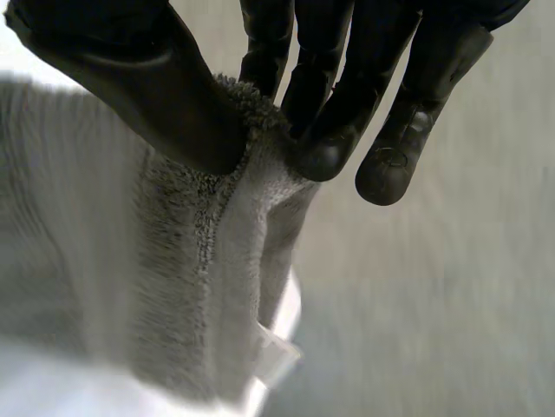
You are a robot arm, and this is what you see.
1. the depth at point (351,330)?
[A] 712mm [B] 1450mm [C] 349mm
A
2. please estimate depth for point (427,170)
[A] 589mm [B] 305mm
A
3. Find the depth of point (486,183).
[A] 187mm [B] 326mm [C] 568mm [D] 107mm
C
4. I want to know how far point (316,314) is from the camera.
[A] 1243mm [B] 425mm [C] 727mm
C
5. Camera-to-point (423,228) range?
[A] 282mm [B] 1343mm [C] 616mm [D] 129mm
C
